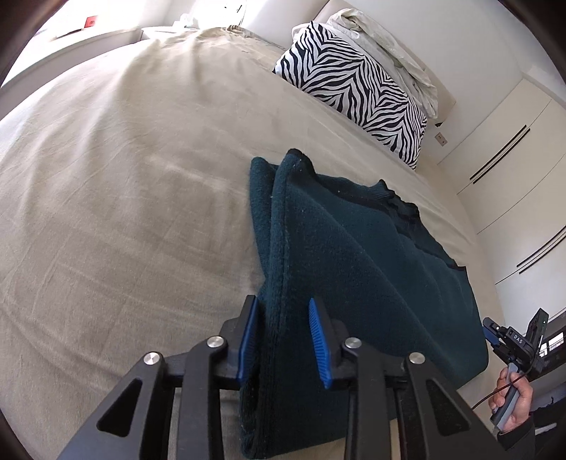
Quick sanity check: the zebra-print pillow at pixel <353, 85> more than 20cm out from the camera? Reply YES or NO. YES
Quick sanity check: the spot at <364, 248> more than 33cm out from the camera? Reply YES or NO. NO
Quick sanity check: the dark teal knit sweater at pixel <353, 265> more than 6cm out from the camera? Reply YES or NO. YES
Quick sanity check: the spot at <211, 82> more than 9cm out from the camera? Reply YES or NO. YES
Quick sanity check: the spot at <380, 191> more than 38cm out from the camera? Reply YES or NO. NO
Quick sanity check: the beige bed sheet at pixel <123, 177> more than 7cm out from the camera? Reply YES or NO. YES
